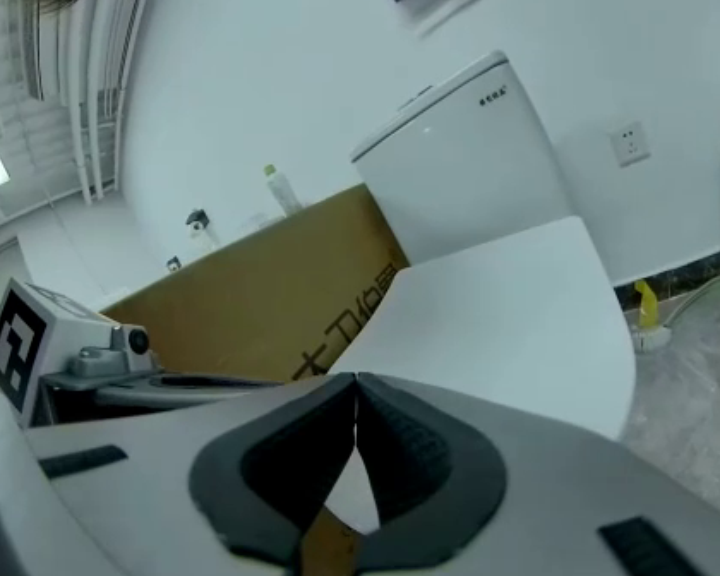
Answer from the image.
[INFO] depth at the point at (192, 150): 122.4 cm.
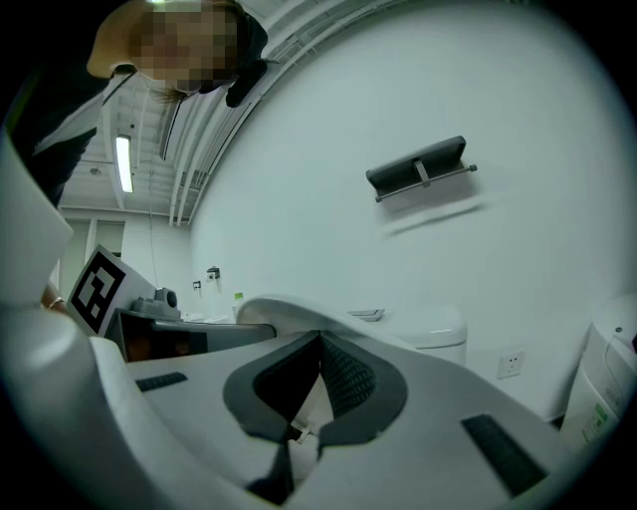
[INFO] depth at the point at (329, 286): 56.3 cm.
